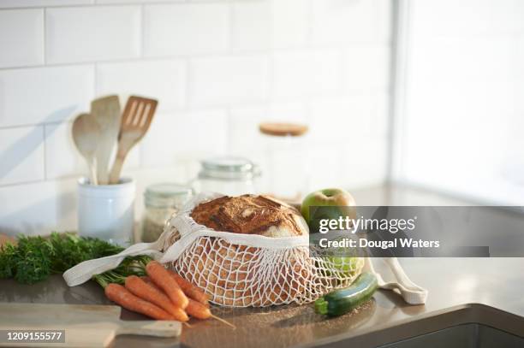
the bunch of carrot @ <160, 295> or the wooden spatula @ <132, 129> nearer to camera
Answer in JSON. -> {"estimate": "bunch of carrot"}
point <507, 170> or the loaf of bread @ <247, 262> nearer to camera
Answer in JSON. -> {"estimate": "loaf of bread @ <247, 262>"}
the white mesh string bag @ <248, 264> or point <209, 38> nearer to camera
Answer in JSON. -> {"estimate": "white mesh string bag @ <248, 264>"}
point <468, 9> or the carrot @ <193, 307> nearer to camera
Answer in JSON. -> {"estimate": "carrot @ <193, 307>"}
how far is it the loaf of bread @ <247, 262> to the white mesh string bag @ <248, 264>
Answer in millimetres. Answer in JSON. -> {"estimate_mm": 4}
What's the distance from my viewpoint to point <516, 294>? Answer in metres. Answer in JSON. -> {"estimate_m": 2.168}
